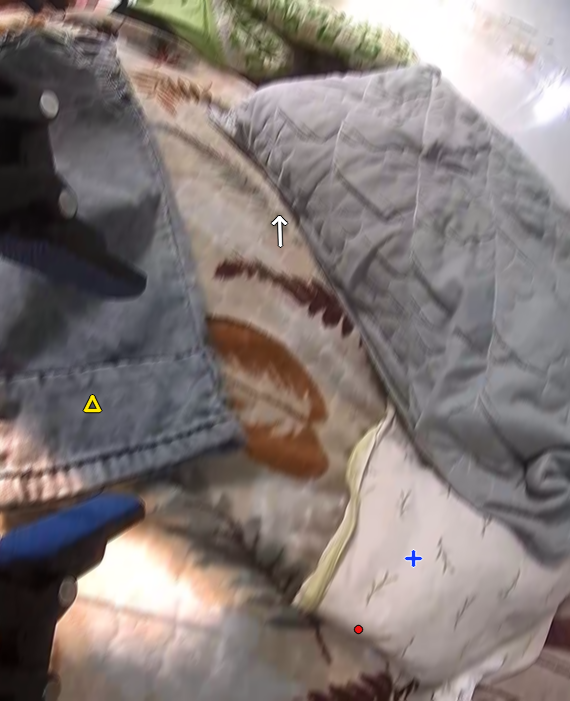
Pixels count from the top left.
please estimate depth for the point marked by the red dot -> That's 175 millimetres.
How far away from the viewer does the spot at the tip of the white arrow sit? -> It's roughly 385 millimetres from the lens.
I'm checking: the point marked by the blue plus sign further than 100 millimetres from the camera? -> yep
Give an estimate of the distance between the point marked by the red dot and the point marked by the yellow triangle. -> About 208 millimetres apart.
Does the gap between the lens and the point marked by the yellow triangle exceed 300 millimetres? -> nope
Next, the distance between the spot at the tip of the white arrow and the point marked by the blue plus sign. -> About 346 millimetres, straight-line.
